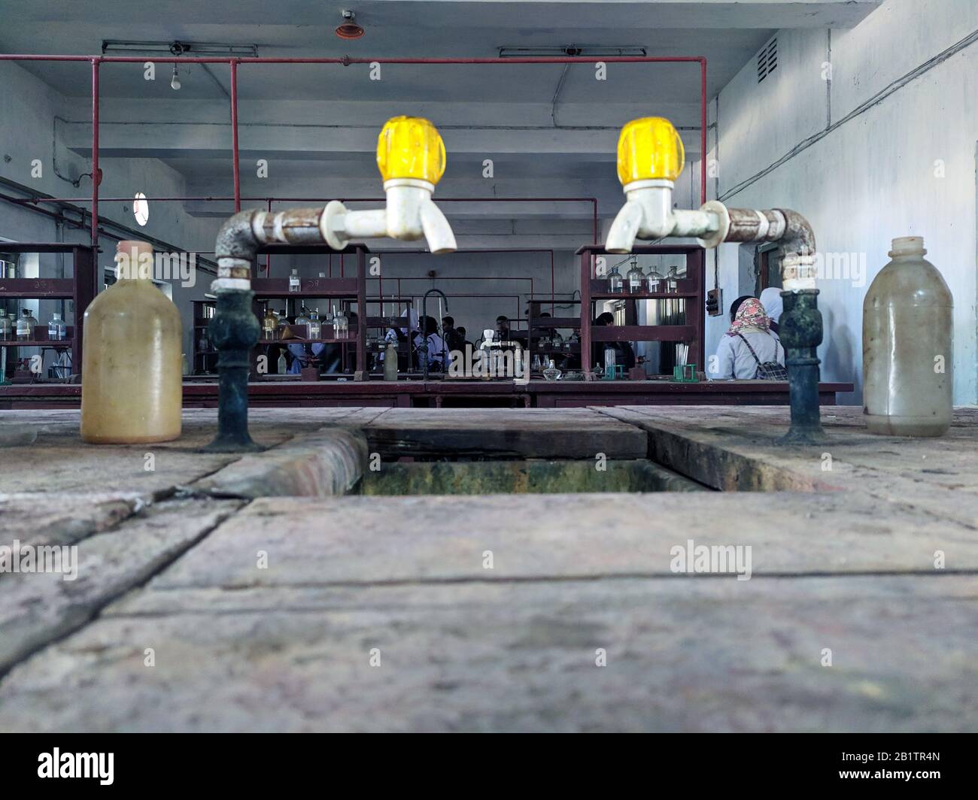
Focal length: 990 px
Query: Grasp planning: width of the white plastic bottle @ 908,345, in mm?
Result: 98mm
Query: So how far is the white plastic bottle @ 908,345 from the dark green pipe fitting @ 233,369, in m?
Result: 0.710m
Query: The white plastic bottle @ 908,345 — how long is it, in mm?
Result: 217mm
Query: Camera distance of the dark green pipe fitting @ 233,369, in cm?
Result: 98.8cm
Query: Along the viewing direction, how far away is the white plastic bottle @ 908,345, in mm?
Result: 1058mm
